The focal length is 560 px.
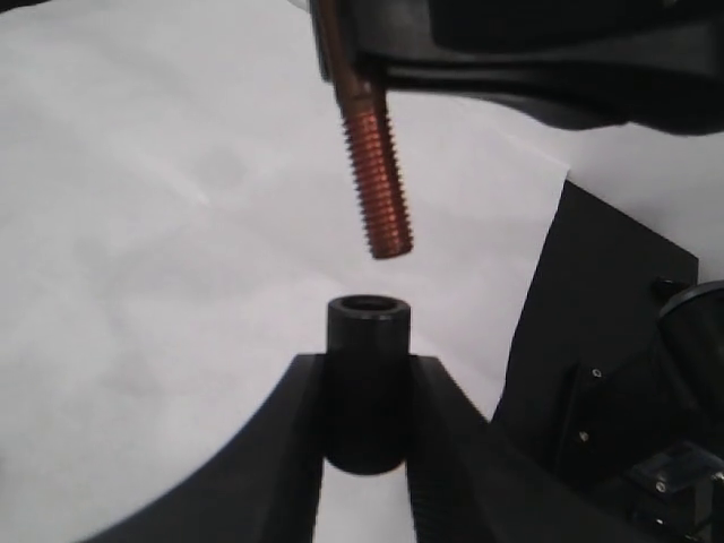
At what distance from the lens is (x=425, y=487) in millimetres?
94

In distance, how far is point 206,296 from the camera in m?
0.431

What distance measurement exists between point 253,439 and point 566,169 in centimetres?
69.5

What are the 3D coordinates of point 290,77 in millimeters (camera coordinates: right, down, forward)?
(-83, -195, 643)

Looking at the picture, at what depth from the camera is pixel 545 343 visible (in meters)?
0.511

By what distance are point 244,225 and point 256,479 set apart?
42.6cm

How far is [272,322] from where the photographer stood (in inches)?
17.08

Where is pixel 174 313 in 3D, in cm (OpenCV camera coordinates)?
(-13.9, 4.9, 41.4)

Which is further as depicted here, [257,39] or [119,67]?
[257,39]

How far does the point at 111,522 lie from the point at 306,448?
296mm

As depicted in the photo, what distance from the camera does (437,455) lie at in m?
0.084

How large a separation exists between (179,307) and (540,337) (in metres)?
0.316

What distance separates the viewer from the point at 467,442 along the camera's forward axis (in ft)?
0.268

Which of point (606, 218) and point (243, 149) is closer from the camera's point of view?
point (243, 149)

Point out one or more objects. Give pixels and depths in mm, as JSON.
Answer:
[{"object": "copper bolt", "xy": [377, 182], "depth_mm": 96}, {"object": "short black sleeve", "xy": [365, 339], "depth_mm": 108}]

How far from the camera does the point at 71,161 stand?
471 millimetres

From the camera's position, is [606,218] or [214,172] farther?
[606,218]

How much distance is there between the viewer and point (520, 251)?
0.581m
